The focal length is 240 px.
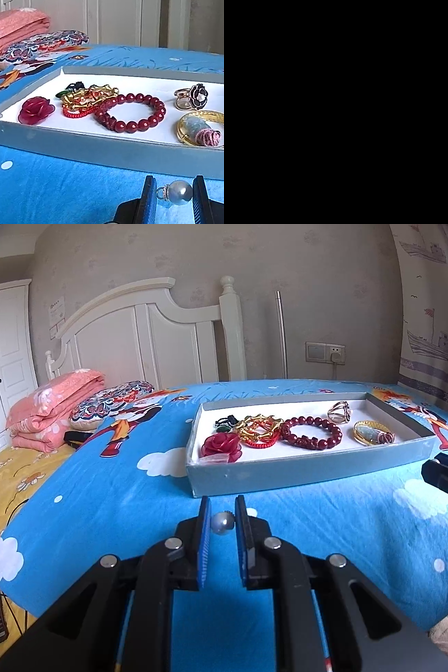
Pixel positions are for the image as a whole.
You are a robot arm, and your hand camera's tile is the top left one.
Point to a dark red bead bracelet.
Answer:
(130,112)

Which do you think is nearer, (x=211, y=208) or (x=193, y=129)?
(x=211, y=208)

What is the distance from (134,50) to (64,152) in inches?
15.25

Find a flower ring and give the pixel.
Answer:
[193,98]

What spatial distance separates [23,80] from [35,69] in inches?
2.30

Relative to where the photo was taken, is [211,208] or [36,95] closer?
[211,208]

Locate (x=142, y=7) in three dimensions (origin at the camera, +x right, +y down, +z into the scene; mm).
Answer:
(107, -428, 917)

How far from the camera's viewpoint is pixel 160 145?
170 millimetres

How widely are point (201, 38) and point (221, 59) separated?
1.390 ft

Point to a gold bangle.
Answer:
(207,128)

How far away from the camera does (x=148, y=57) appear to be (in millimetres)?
498

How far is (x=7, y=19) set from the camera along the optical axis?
1.120 m

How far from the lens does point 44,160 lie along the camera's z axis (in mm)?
218

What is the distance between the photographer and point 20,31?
118.3 centimetres

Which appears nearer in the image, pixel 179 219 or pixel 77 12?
pixel 179 219

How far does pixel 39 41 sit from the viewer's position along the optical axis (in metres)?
0.893

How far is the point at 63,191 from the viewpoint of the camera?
0.180 metres

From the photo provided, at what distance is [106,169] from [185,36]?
783 mm

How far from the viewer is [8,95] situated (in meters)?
0.385

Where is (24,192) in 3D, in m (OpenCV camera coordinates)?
(-0.075, 0.063, 0.182)
